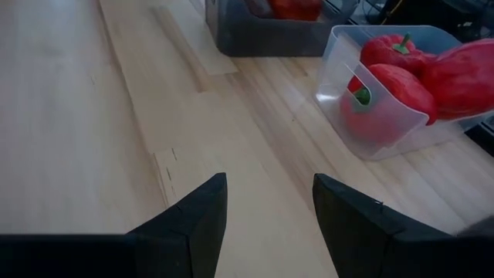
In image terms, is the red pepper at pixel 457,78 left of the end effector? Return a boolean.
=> false
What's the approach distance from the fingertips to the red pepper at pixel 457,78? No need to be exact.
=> 15 cm
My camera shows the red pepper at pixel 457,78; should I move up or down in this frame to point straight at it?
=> up
